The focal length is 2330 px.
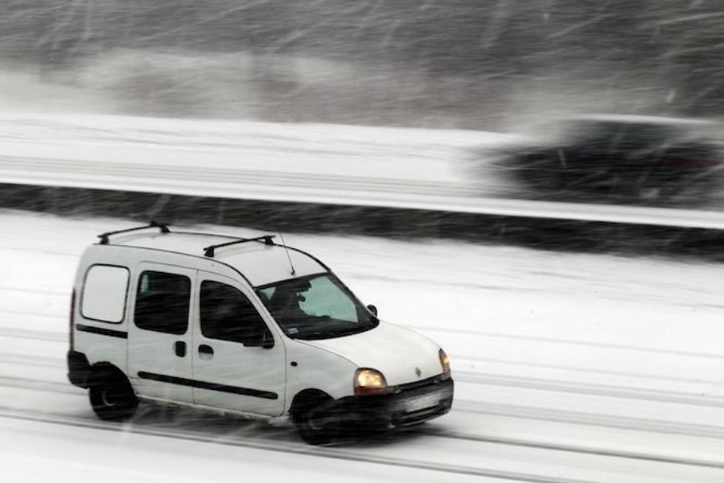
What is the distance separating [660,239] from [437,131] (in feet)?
148

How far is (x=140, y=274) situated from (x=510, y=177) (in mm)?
25117

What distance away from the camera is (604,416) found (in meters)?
19.2

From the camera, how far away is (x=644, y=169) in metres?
39.3

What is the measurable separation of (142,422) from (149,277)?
1.16 metres

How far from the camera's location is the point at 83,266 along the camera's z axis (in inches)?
749

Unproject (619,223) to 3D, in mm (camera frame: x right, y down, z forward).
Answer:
(3337, -227, 30172)

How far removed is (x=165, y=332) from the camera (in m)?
17.8

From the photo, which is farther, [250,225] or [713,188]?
[713,188]

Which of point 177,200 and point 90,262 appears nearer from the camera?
point 90,262

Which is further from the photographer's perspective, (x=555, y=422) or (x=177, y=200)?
(x=177, y=200)

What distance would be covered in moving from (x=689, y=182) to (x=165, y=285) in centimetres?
2363

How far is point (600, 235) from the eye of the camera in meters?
30.4

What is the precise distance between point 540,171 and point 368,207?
10.1m

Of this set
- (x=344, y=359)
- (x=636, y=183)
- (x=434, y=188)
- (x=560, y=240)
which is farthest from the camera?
(x=434, y=188)

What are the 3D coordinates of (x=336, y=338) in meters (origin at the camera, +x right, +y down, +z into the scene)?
(-0.19, 0.72, 17.27)

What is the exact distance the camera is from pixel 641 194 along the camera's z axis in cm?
3981

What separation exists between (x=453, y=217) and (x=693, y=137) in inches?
454

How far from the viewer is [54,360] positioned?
23.0 m

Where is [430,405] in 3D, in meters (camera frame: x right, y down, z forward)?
(0.50, 1.20, 17.06)

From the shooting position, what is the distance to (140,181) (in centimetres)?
5184

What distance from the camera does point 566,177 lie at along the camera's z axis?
4197 cm

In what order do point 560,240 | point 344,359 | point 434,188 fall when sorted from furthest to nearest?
point 434,188
point 560,240
point 344,359
